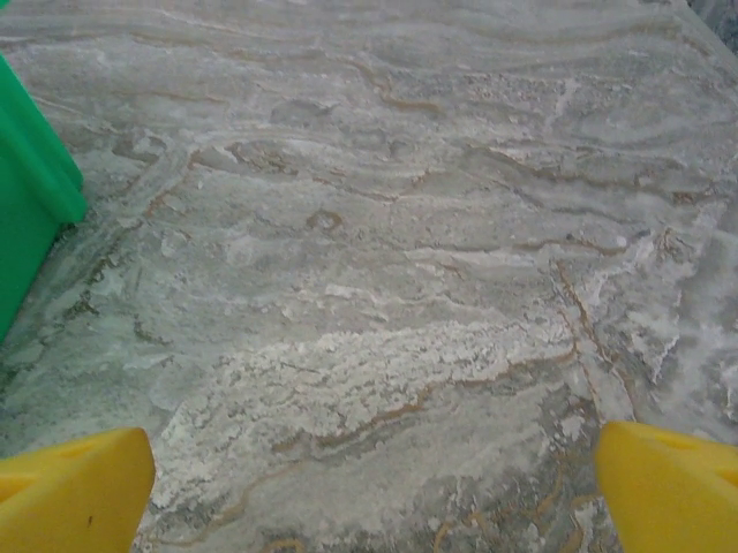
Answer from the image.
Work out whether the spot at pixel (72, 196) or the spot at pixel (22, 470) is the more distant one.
The spot at pixel (72, 196)
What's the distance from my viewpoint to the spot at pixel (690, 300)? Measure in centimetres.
Around 16.9 cm
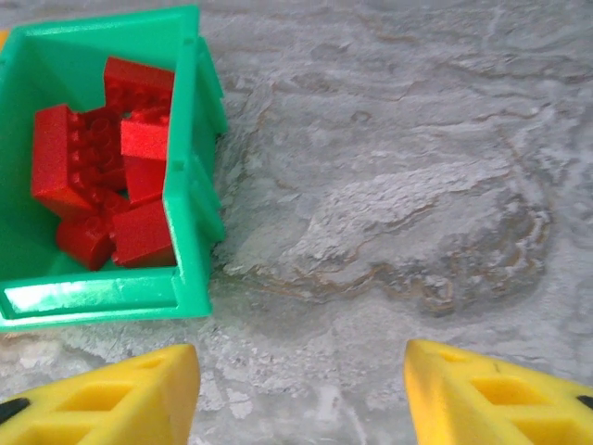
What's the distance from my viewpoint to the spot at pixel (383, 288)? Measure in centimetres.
Around 21.1 cm
